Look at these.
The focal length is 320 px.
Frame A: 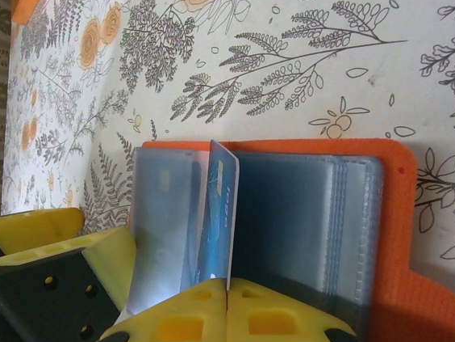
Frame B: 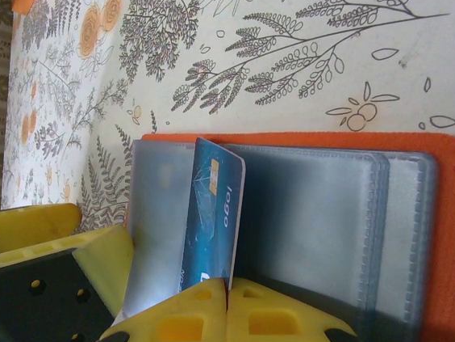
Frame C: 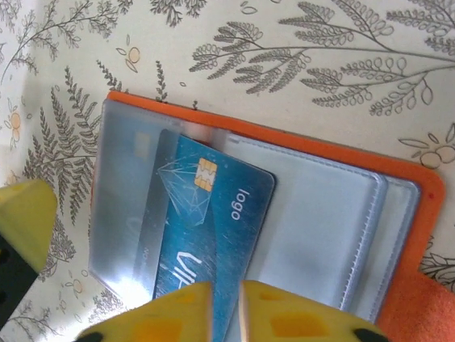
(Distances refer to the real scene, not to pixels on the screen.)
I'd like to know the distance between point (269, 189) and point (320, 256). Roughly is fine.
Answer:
1 inch
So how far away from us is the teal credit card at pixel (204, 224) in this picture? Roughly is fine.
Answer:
5 inches
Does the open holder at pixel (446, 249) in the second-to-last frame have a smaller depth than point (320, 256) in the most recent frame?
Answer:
Yes
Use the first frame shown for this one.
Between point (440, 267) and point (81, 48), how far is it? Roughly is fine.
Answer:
12 inches
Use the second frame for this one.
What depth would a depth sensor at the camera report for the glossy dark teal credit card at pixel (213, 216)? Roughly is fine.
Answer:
4 inches
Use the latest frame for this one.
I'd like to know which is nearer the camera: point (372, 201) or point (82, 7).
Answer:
Point (372, 201)
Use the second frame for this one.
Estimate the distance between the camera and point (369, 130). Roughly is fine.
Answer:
3 inches
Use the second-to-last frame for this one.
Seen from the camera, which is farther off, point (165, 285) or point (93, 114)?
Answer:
Point (93, 114)
